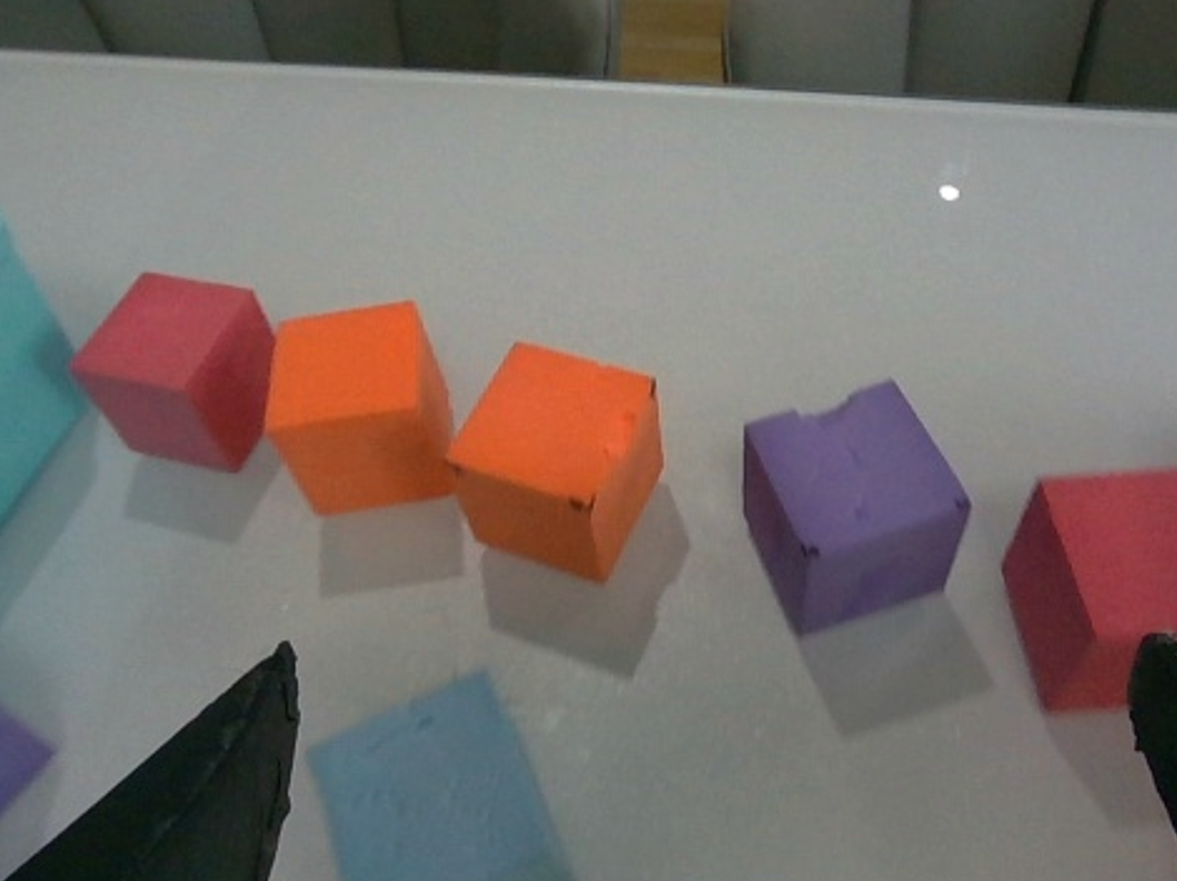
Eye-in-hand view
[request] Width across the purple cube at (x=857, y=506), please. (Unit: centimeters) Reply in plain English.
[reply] Side to side, the width of the purple cube at (x=857, y=506) is about 7.9 centimeters.
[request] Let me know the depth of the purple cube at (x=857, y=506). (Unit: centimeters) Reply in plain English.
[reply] The distance between the lens and the purple cube at (x=857, y=506) is 33.7 centimeters.
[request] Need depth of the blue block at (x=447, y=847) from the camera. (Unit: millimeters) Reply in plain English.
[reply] In this image, the depth of the blue block at (x=447, y=847) is roughly 281 millimeters.
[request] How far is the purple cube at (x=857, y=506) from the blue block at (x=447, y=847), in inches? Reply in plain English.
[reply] From the purple cube at (x=857, y=506) to the blue block at (x=447, y=847) it is 6.7 inches.
